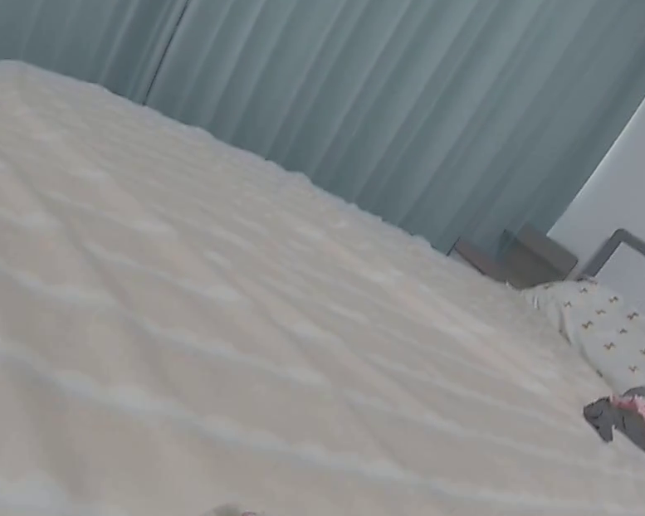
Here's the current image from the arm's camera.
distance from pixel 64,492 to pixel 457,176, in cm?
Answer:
167.9 centimeters
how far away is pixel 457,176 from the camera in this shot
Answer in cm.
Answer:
164.4 centimeters
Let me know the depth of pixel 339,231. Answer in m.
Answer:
0.799 meters
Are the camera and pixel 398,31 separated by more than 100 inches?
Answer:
no
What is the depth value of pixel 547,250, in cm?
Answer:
175.2 centimeters
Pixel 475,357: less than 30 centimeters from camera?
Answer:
no
